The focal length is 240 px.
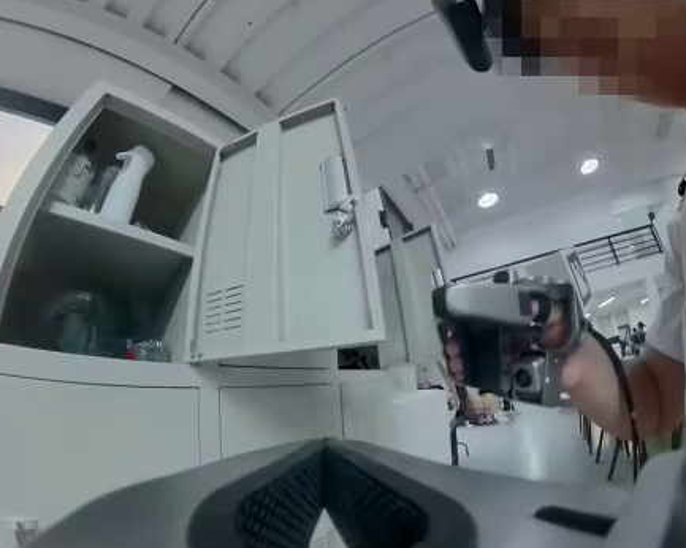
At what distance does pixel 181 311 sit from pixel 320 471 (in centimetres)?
40.9

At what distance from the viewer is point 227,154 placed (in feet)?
1.439

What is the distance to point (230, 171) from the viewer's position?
1.355ft

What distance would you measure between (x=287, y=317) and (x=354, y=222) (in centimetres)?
13.3

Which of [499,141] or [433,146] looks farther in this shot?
[499,141]

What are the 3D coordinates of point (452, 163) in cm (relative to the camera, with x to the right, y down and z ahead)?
(219.6, -227.1, 463.9)

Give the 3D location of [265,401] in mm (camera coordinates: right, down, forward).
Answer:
(-124, 202, 332)

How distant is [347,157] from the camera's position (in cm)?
32.2

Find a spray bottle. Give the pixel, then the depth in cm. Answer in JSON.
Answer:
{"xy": [125, 182], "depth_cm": 32.8}

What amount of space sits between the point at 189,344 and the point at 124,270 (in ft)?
0.848

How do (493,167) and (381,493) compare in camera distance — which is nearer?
(381,493)

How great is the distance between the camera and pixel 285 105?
1.342 metres

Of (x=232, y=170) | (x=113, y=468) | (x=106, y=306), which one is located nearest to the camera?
(x=113, y=468)

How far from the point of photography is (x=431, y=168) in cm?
473.3

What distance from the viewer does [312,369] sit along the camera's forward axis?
1.477 ft

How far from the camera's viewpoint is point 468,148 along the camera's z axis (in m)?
4.288

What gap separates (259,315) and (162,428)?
0.185 metres

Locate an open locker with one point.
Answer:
(89, 263)

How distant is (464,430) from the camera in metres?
3.308
